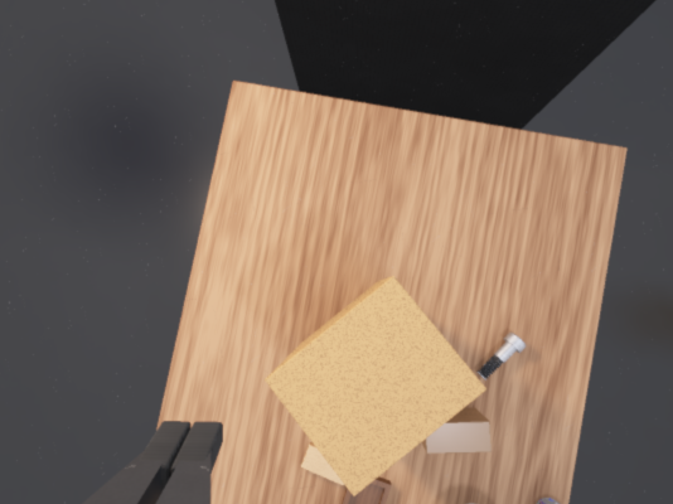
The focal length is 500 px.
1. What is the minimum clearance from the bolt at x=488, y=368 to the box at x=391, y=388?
approx. 0.056 meters
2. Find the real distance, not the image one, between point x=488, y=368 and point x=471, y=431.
approx. 0.085 meters
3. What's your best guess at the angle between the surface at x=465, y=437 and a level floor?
approx. 0°
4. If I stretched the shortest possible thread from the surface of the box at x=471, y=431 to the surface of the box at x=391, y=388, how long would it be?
approx. 0.045 meters
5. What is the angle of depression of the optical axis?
approx. 85°
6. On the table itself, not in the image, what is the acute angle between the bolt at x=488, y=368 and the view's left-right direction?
approx. 45°
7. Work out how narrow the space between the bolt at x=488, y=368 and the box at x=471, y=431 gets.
approx. 0.036 meters
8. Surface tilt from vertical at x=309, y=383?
approx. 90°
